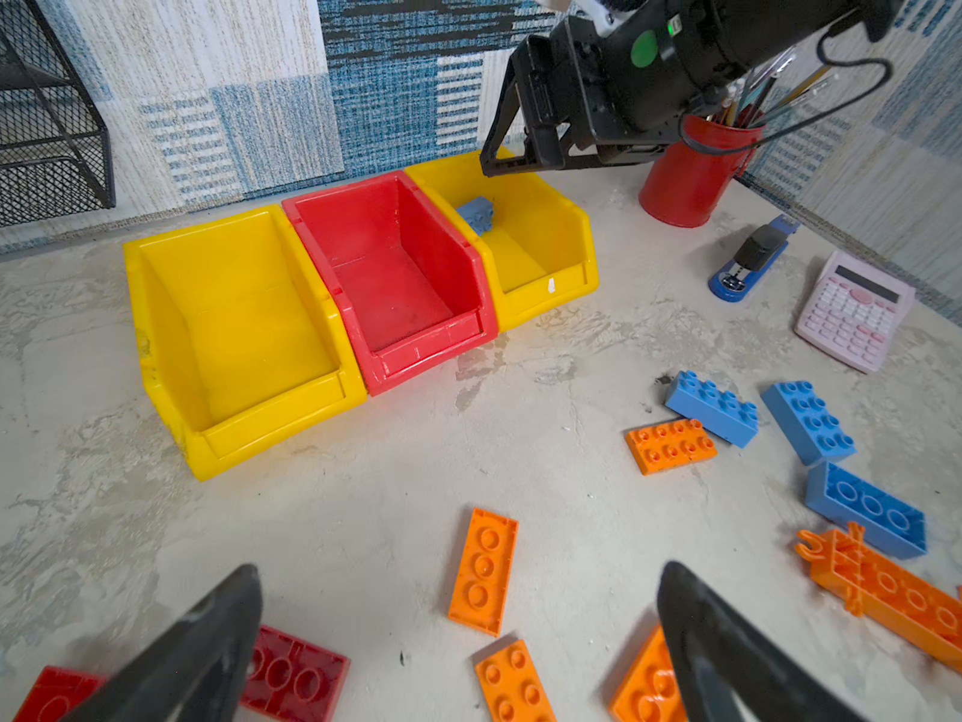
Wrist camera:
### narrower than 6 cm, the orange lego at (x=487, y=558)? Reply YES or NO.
YES.

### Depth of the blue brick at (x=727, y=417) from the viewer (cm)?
Approx. 32 cm.

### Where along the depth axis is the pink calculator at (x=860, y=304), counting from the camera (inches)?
Approx. 17 in.

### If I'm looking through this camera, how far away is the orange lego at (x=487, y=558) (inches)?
Approx. 10 in.

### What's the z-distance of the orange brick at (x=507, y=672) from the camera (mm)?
Approx. 229 mm.

